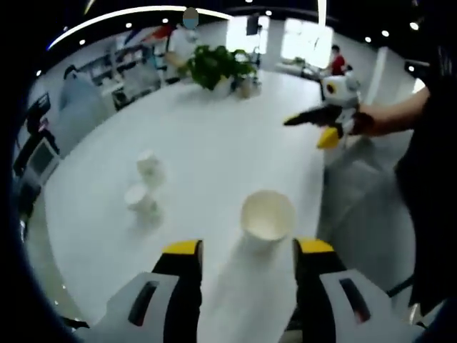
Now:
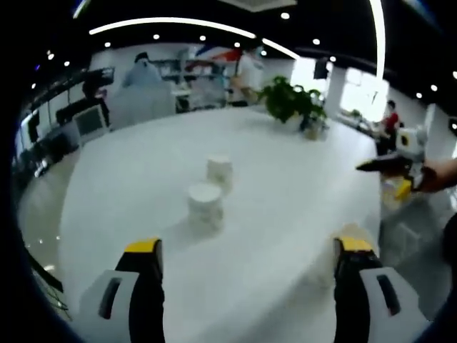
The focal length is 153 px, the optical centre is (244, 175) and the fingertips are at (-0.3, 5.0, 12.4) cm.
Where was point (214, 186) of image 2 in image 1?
[142, 184]
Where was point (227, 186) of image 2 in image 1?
[158, 179]
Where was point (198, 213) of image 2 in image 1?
[137, 213]
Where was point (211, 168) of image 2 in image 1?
[140, 167]
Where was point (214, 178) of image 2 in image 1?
[145, 174]
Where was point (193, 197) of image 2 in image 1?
[127, 202]
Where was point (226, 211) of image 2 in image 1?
[161, 203]
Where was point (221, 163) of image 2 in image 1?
[146, 159]
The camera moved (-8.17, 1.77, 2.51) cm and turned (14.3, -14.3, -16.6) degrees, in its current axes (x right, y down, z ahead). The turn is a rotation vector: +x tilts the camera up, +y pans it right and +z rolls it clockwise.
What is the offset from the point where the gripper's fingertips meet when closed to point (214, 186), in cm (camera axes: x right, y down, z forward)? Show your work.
In image 1: (142, 184)
Lens distortion: too large to triangulate
Depth by eye ≈ 23.5 cm
Right of the camera = (x - centre x) · depth / focal length = (214 - 244) · 23.5 / 153 = -4.6 cm
Down from the camera = (y - centre y) · depth / focal length = (186 - 175) · 23.5 / 153 = 1.7 cm
Offset = (right, down, depth) - fingertips = (-4.6, 1.7, 23.5) - (-0.3, 5.0, 12.4) = (-4.3, -3.3, 11.1) cm
Is that point where the fingertips would close? no
